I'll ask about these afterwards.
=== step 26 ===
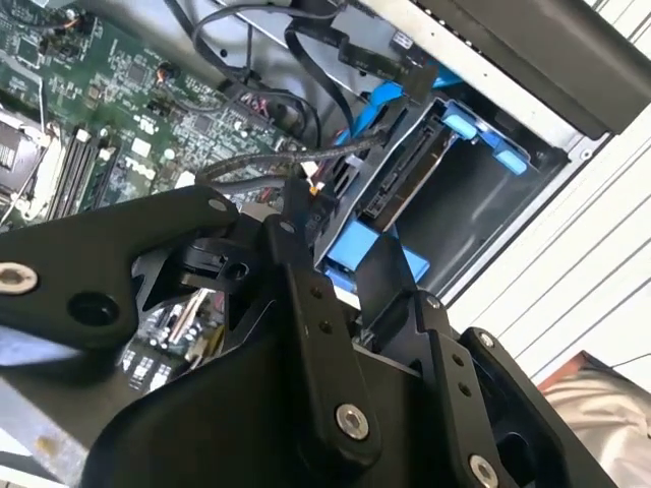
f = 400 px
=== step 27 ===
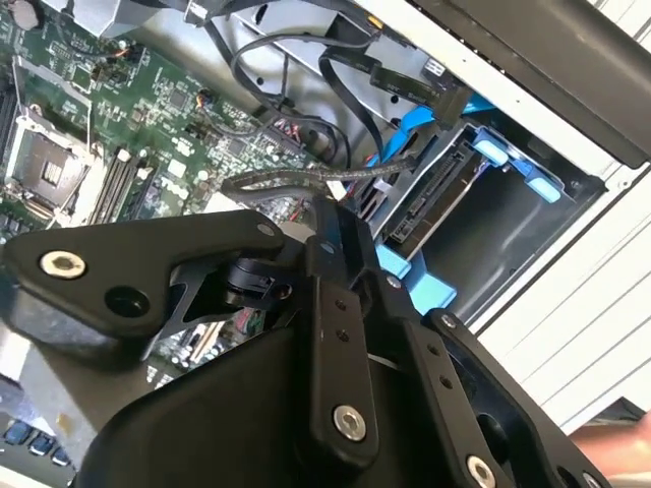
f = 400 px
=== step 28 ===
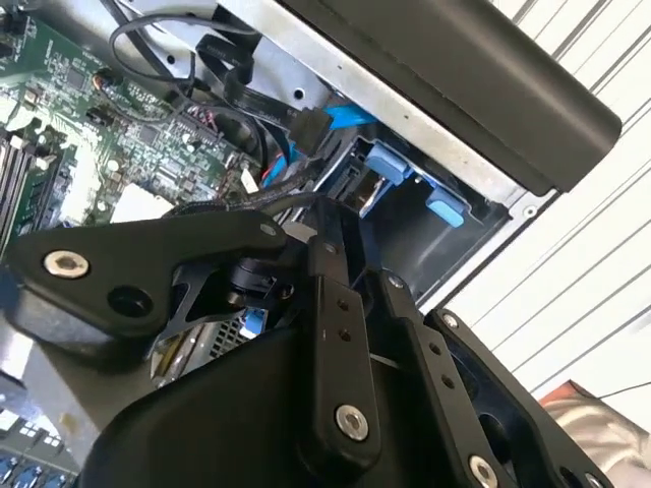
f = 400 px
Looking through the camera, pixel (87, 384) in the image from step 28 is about 64 mm away.
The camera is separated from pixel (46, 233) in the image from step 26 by 74 mm.
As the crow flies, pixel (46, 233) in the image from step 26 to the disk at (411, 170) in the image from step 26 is 168 mm.
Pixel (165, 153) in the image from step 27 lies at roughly 346 mm from the camera.
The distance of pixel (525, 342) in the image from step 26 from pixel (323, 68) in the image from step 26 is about 377 mm.
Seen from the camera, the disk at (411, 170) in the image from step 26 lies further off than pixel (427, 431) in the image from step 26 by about 126 mm.
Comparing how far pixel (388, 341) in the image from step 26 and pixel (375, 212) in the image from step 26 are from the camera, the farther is pixel (375, 212) in the image from step 26.
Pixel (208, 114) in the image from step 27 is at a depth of 328 mm.
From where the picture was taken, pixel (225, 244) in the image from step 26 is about 106 mm away.
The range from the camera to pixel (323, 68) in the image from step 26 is 231 mm.
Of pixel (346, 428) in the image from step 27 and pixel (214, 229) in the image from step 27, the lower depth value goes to pixel (346, 428) in the image from step 27.
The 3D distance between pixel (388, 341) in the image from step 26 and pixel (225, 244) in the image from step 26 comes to 58 mm.
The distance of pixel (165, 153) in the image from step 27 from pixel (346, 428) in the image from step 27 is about 333 mm.
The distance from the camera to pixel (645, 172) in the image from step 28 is 304 mm.
